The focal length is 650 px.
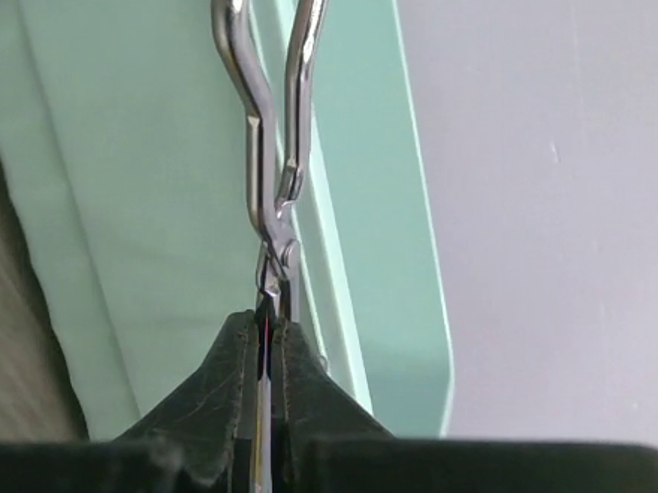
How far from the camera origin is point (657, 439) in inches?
21.27

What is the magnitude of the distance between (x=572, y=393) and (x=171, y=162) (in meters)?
0.427

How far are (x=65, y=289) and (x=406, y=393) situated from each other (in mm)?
226

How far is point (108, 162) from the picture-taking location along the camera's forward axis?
23.5 centimetres

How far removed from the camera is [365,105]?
38.5cm

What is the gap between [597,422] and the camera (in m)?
0.546

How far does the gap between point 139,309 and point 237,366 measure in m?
0.163

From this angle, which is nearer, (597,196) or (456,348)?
(597,196)

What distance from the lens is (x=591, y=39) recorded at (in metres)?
0.389

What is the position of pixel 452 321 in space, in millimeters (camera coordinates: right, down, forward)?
(97, 61, 527)

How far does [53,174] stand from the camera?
0.818ft

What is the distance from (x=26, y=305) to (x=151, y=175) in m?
0.106

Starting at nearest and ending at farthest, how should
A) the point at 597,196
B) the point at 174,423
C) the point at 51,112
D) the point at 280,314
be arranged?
the point at 174,423 → the point at 280,314 → the point at 51,112 → the point at 597,196

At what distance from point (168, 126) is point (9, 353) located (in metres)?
0.134

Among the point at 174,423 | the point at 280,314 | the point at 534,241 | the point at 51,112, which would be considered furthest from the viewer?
the point at 534,241

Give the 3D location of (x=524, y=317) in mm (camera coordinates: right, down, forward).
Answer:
(148, 55, 508)

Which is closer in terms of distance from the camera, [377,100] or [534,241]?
[377,100]

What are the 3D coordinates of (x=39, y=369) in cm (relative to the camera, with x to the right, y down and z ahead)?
(-13.5, 5.7, 28.9)

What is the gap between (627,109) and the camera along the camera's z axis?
1.332 ft

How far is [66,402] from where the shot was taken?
0.991ft

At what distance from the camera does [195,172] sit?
22.3 centimetres

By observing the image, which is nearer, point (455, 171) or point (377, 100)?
point (377, 100)

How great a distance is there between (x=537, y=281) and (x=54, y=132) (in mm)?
363
